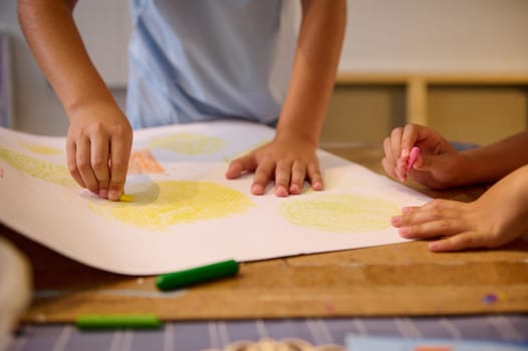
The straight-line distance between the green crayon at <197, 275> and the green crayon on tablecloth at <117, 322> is 9.6 centimetres.
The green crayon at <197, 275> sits 78.2 centimetres from the camera.
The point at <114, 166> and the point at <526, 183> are 43.8 centimetres apart.
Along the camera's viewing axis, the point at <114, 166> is 95.8 centimetres out.
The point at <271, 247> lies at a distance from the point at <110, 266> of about 16.1 centimetres.
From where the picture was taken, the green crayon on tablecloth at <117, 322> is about 71.4 centimetres away.
